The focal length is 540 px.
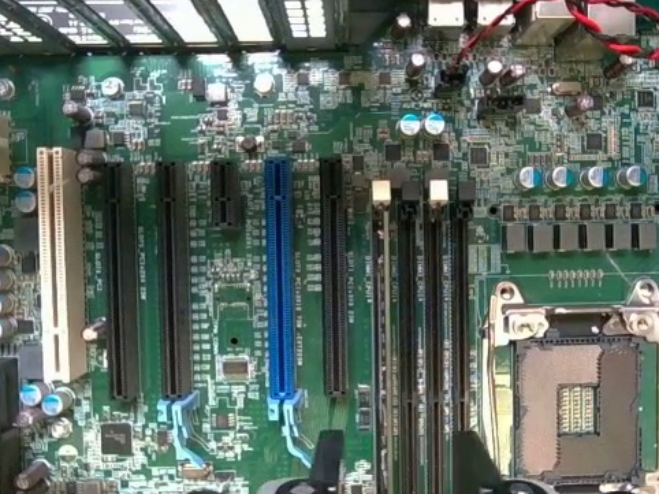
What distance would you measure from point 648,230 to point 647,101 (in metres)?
0.051

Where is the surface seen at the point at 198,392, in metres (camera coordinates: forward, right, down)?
(0.214, -0.051, 0.057)

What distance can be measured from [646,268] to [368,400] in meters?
0.122

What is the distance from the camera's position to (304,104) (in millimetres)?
211

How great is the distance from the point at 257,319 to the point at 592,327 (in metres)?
0.133

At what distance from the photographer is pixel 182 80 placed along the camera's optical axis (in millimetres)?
211

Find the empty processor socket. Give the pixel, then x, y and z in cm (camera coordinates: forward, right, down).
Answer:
(579, 390), at (20.9, 9.9, 5.7)

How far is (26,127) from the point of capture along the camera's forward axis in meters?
0.213

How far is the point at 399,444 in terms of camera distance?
0.691 feet

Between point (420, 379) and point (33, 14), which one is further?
point (420, 379)

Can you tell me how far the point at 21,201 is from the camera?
206 millimetres

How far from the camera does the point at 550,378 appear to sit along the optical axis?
208 mm

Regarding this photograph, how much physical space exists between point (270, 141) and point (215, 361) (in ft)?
0.292

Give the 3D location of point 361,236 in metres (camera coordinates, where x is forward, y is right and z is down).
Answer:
(0.211, 0.013, -0.004)

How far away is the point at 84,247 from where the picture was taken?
213mm

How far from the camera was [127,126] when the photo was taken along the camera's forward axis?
213mm
